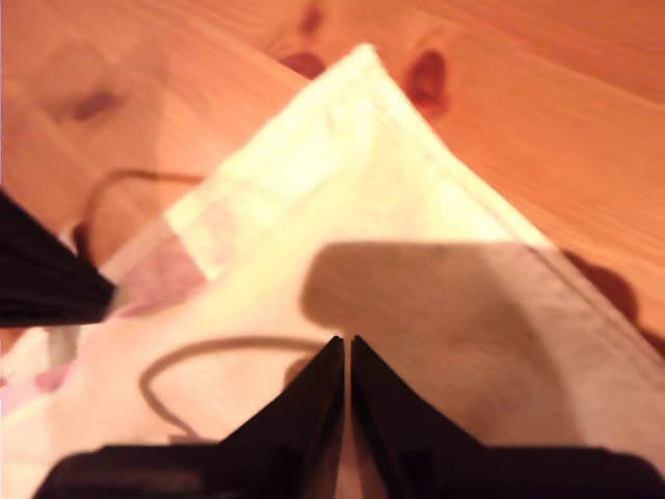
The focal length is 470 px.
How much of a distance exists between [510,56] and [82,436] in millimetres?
229

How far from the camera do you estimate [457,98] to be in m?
0.176

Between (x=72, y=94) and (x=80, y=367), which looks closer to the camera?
(x=80, y=367)

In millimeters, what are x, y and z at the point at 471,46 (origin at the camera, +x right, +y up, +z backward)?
(50, 77, -180)

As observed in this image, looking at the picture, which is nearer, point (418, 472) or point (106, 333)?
point (418, 472)

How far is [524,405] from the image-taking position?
14.2 centimetres

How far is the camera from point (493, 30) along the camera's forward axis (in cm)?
17.8

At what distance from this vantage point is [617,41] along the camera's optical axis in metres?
0.158

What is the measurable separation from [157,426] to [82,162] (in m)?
0.150

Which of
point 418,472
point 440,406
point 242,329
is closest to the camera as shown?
point 418,472

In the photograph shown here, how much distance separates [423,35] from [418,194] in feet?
0.224

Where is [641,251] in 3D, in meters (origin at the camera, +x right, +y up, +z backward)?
(0.089, 0.000, -0.139)

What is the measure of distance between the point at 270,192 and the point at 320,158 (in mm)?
26

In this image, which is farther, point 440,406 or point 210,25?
point 210,25

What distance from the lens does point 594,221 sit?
5.76 inches

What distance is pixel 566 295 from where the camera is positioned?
14.4 cm

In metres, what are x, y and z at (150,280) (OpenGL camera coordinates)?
(-0.085, -0.014, -0.213)

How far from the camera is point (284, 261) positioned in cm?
18.7

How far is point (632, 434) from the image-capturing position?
0.129m

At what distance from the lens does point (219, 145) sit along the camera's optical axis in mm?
219

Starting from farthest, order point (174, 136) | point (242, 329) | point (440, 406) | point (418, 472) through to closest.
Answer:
point (174, 136) > point (242, 329) > point (440, 406) > point (418, 472)

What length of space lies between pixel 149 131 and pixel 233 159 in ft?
0.199
